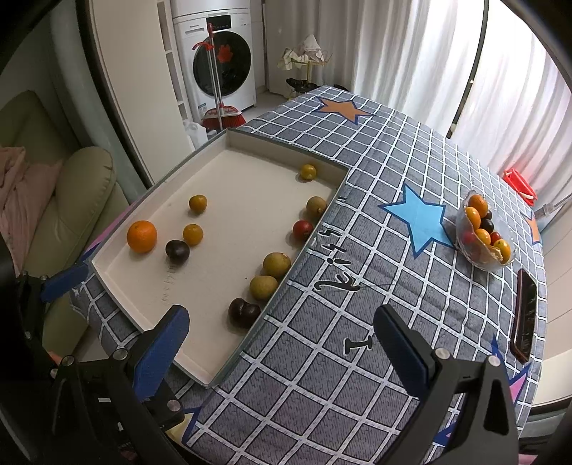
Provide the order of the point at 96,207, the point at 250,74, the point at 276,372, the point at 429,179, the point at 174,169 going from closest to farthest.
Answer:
the point at 276,372 < the point at 174,169 < the point at 429,179 < the point at 96,207 < the point at 250,74

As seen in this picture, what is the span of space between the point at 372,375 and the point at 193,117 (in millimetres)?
1538

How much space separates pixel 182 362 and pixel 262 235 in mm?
160

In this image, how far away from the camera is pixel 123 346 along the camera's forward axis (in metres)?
0.165

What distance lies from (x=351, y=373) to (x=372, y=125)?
0.469 metres

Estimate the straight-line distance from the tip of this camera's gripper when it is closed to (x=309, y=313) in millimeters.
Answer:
83

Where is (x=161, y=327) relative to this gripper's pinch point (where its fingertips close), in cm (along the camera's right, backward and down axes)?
(-5.3, 4.8, 0.0)

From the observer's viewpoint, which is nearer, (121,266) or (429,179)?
(121,266)

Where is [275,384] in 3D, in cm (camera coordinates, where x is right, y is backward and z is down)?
(-0.5, -16.8, 12.5)

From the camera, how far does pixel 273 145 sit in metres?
0.301

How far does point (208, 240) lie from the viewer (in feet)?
0.795

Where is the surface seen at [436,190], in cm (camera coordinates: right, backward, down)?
(26.9, -30.1, -9.2)

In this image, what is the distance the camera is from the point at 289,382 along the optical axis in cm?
16.9

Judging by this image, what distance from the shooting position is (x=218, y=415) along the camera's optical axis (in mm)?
148

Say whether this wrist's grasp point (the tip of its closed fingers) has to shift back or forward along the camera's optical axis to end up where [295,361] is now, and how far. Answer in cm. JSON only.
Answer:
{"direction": "forward", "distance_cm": 5.0}

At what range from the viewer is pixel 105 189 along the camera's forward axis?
46.5cm

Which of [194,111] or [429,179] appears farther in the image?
[194,111]

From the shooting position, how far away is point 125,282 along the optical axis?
212mm

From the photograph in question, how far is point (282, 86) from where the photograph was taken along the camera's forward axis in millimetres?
1597

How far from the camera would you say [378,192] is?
289mm

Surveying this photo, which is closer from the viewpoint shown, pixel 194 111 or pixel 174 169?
pixel 174 169

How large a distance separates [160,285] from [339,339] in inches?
7.59

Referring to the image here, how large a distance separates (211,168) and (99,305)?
0.250m

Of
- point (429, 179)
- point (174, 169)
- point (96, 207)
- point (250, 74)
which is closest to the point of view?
point (174, 169)

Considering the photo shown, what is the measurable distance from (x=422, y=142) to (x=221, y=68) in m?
1.319

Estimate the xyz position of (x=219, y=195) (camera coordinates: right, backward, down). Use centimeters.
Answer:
(-8.1, -27.9, -6.5)

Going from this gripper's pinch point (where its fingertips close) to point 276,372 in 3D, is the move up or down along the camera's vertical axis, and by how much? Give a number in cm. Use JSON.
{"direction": "down", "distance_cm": 7.9}
